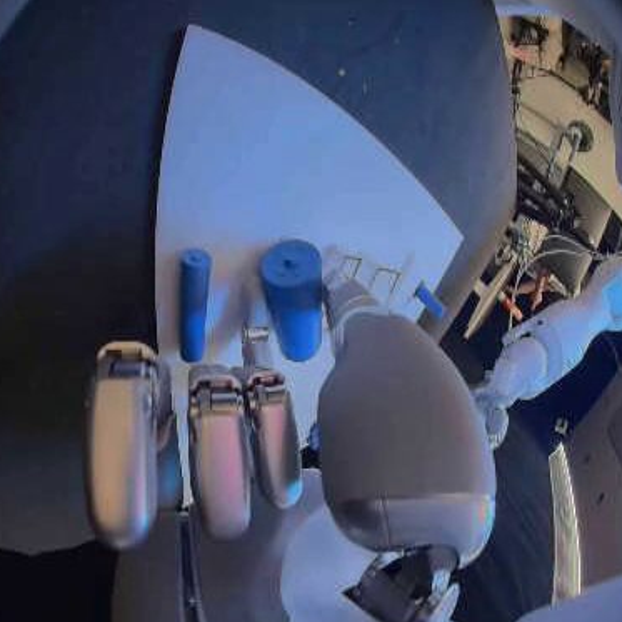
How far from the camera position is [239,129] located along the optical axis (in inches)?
3.28

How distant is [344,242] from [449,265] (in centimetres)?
27.4

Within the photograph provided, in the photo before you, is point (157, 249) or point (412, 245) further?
point (412, 245)

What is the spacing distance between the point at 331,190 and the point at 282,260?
4.6 centimetres

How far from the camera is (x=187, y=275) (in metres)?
0.089

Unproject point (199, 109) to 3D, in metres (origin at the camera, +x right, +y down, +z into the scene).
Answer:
(-0.043, -0.065, 0.069)

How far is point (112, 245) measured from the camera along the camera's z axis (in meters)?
0.073

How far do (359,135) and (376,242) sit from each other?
7.8cm

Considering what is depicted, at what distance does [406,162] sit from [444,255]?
0.193 metres

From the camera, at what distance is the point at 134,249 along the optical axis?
81mm

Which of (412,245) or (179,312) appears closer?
(179,312)

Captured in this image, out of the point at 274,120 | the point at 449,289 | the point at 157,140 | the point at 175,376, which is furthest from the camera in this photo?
the point at 449,289

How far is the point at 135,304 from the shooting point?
9.2 centimetres

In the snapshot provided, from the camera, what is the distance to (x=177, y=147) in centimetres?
7.2

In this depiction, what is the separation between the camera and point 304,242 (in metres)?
0.130

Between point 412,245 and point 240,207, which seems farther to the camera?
point 412,245

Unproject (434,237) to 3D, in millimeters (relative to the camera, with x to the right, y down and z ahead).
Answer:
(151, -75, 248)

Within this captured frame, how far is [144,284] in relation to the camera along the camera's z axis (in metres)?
0.091

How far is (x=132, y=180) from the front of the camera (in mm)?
68

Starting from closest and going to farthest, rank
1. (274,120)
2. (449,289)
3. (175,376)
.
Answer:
(274,120) < (175,376) < (449,289)

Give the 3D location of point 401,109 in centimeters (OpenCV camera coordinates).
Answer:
(6.1, -11.2, 12.6)

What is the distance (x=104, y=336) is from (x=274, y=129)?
0.388 ft

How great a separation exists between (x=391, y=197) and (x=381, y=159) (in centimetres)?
3.2
